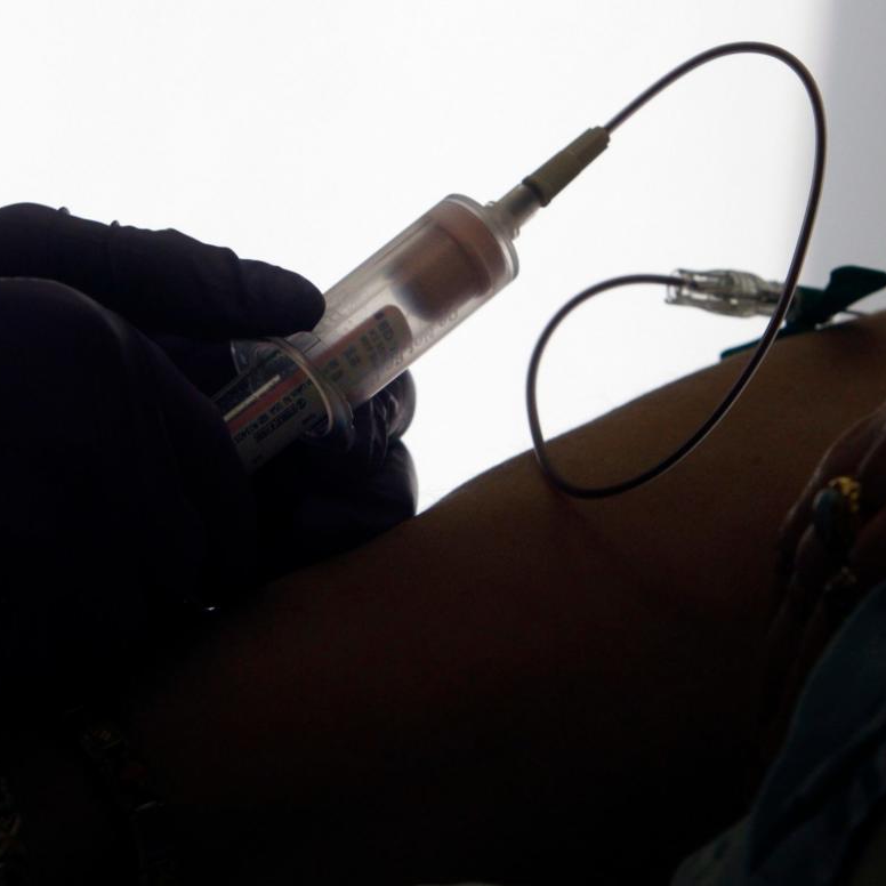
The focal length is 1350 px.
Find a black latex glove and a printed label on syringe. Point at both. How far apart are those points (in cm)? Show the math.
Black latex glove: pixel (196, 345), depth: about 35.1 cm
Printed label on syringe: pixel (303, 394), depth: about 32.3 cm
Difference in the image plane: about 3.3 cm
Depth difference = 35.1 - 32.3 = 2.8 cm
Straight-line distance = sqrt(difference in the image plane^2 + depth difference^2) = sqrt(3.3^2 + 2.8^2) = 4.3 cm
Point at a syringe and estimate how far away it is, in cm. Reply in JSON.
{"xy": [388, 314], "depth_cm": 32.8}
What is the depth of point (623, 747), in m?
0.312
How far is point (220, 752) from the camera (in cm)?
30.1
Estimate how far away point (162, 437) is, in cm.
28.9
